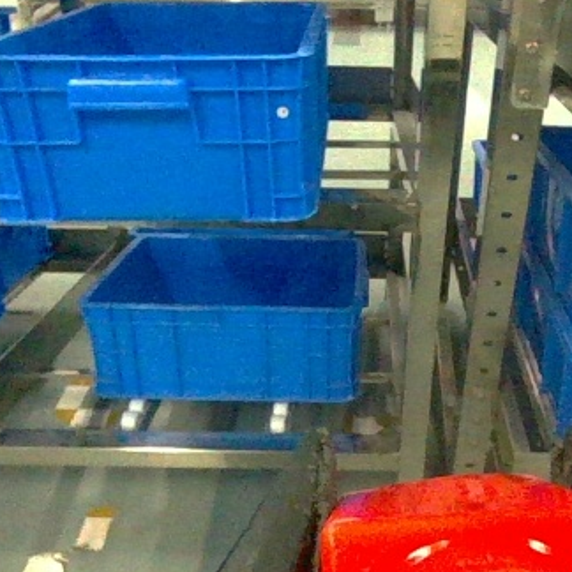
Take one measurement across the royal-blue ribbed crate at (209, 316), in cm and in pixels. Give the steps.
Physical span: about 40.2 cm
Endpoints: (85, 316), (359, 316)
Apparent span = 359 - 85 = 274 px
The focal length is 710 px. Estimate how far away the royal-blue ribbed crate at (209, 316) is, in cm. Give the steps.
Depth = focal length * physical span / apparent span = 710 * 40.2 / 274 = 104.2 cm
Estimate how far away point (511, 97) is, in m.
0.746
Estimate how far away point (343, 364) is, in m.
1.080
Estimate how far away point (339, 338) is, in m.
1.056
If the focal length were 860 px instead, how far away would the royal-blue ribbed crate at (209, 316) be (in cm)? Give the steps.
Depth = focal length * physical span / apparent span = 860 * 40.2 / 274 = 126.2 cm
